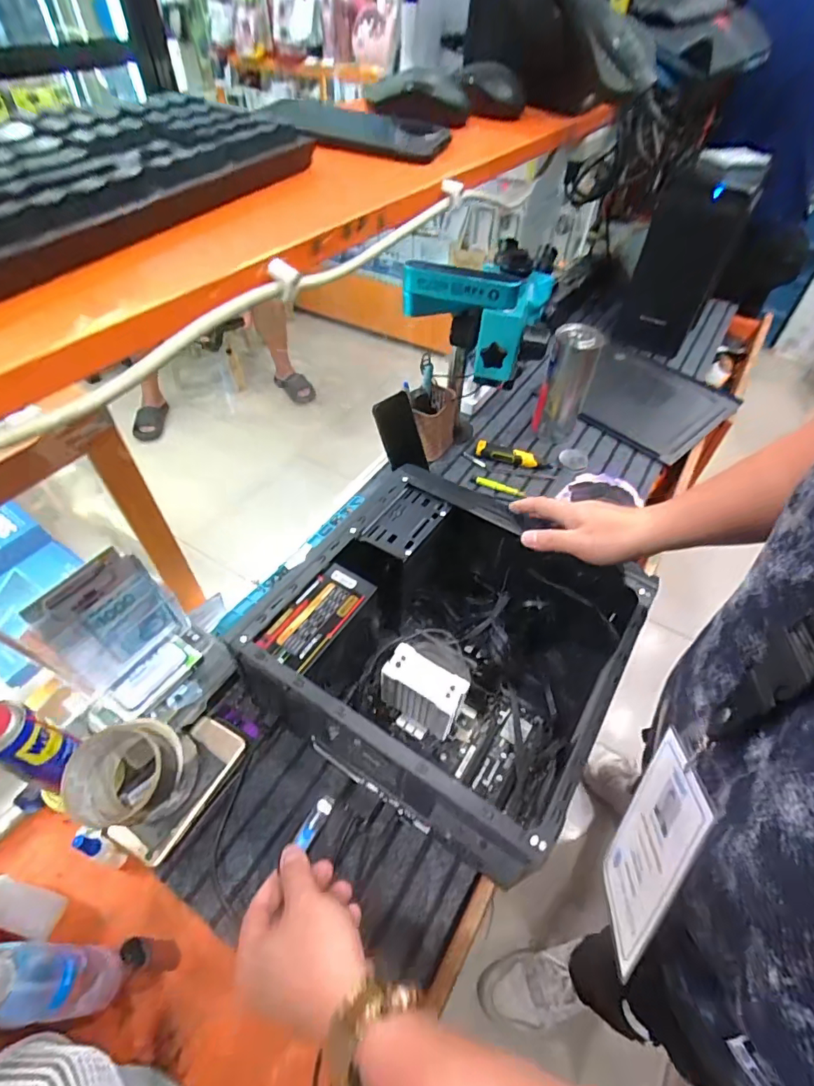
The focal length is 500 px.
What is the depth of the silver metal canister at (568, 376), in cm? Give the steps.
Edges: (585, 324), (544, 437)
Real span ≈ 22.7 cm
Span in pixels = sqrt((585 - 544)^2 + (437 - 324)^2) = 120 px
Distance from the camera = focal length * real span / span in pixels = 500 * 22.7 / 120 = 94.6 cm
